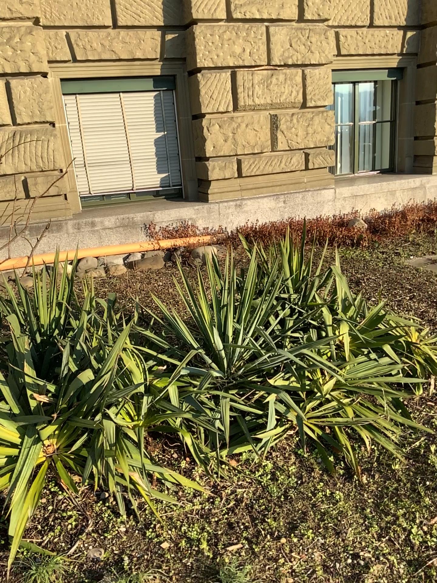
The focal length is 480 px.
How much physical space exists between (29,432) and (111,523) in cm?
51

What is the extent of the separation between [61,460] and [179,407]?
0.54 metres

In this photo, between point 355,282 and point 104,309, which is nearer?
point 104,309

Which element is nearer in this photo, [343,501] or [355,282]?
[343,501]

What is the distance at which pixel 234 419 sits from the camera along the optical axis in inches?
94.6

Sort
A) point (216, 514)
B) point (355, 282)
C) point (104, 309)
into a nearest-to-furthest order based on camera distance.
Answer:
point (216, 514) < point (104, 309) < point (355, 282)

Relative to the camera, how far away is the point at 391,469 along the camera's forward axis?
2.10 m

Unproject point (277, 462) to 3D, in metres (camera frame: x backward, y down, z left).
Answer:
(-2.15, 0.79, -0.27)

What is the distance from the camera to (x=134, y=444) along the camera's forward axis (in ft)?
7.04

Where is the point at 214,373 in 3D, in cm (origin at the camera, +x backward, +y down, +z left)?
(-227, 42, 2)

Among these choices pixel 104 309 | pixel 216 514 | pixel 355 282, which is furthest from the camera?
pixel 355 282

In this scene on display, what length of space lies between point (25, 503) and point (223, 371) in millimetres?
1039

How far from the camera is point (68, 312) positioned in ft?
7.53

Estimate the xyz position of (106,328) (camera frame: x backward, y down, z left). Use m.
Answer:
(-2.10, 0.19, 0.48)

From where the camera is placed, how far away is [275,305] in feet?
8.47

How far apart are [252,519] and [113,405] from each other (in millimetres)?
752

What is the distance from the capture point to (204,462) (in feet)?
7.06

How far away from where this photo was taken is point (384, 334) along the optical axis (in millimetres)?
2832

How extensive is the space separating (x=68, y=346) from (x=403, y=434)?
1.62 m

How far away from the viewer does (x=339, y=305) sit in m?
2.61

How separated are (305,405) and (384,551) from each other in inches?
29.2

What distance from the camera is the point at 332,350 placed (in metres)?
2.45
